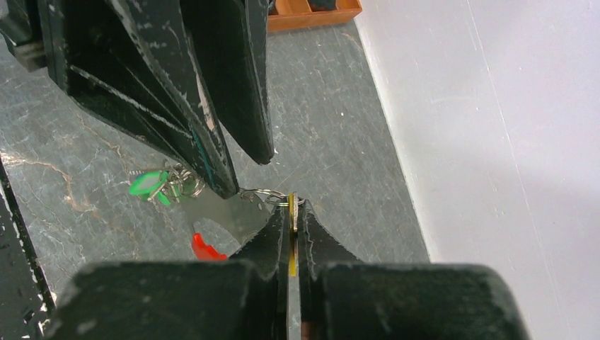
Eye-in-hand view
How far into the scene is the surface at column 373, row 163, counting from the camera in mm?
Approximately 706 mm.
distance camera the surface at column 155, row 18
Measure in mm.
Approximately 85 mm.
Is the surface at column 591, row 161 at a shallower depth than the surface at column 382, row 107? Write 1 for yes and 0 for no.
1
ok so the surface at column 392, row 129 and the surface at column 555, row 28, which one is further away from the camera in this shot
The surface at column 392, row 129.
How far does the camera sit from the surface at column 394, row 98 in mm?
Approximately 762 mm.
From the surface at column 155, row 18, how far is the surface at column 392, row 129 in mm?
Approximately 738 mm.
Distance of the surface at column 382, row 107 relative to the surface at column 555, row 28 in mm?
Approximately 345 mm.
